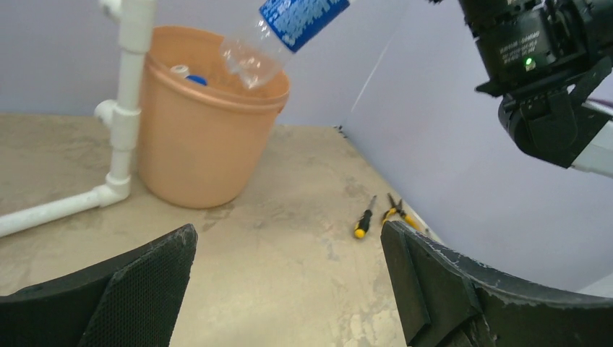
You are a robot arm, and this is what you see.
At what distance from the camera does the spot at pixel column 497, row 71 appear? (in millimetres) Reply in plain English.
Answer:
The range from the camera to the spot at pixel column 497, row 71 is 279 millimetres.
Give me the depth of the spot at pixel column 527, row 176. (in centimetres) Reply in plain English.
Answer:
The range from the camera to the spot at pixel column 527, row 176 is 70 centimetres.
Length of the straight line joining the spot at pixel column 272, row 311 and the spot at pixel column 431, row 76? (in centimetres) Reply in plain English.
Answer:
The spot at pixel column 272, row 311 and the spot at pixel column 431, row 76 sit about 74 centimetres from each other.
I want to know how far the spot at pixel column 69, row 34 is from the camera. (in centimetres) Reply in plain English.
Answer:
The estimated depth of the spot at pixel column 69, row 34 from the camera is 54 centimetres.
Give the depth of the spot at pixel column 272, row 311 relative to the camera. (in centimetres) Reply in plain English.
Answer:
Seen from the camera, the spot at pixel column 272, row 311 lies at a depth of 47 centimetres.
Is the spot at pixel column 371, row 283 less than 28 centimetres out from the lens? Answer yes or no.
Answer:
No
